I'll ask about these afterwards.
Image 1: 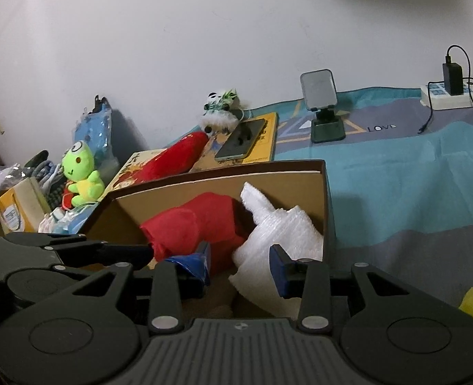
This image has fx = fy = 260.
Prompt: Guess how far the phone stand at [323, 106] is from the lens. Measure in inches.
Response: About 18.1 inches

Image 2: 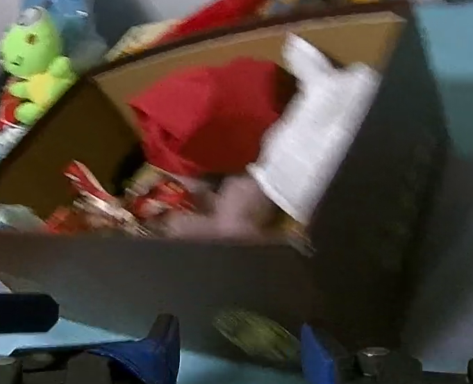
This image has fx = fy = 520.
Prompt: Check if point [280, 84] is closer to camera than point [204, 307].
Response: No

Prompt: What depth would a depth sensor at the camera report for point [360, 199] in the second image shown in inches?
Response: About 8.0 inches

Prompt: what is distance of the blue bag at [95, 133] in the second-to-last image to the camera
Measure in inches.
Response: About 26.7 inches

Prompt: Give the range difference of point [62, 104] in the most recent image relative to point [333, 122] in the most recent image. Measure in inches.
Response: About 6.1 inches

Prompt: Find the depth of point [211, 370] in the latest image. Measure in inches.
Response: About 10.9 inches

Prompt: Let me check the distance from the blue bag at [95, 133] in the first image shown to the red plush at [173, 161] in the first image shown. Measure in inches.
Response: About 13.3 inches

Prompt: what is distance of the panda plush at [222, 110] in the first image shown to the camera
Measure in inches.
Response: About 23.4 inches

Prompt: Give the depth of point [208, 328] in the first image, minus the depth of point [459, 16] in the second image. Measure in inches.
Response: -15.5 inches

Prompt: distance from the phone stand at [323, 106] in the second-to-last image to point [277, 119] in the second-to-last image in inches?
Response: About 6.4 inches

